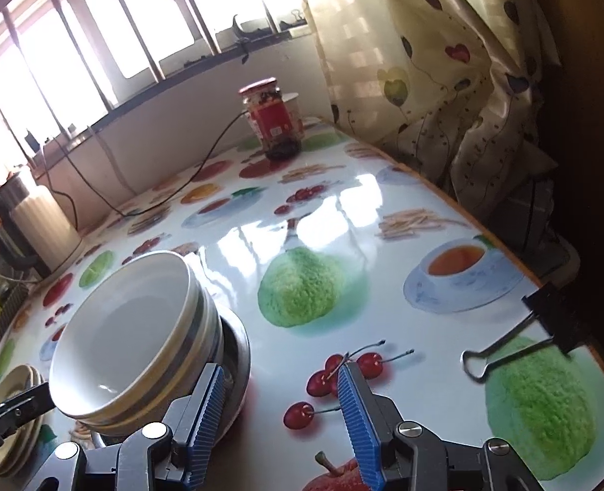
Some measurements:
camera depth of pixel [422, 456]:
2.3 in
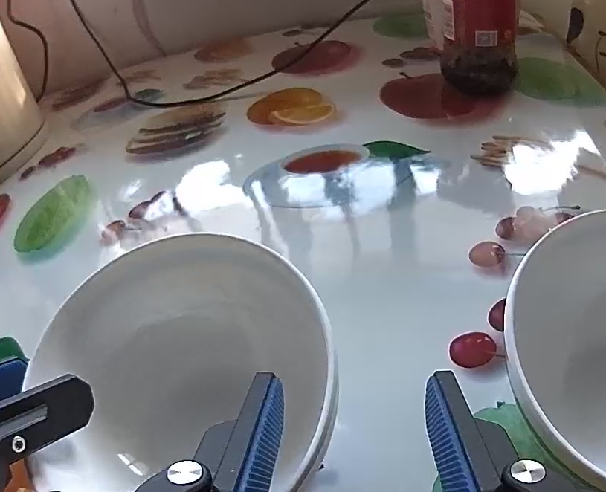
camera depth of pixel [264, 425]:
3.7 in
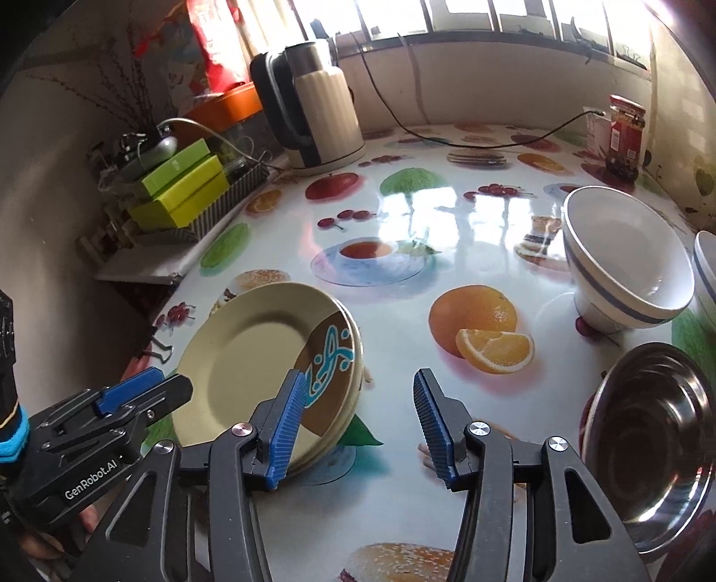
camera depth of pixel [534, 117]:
15.6 in
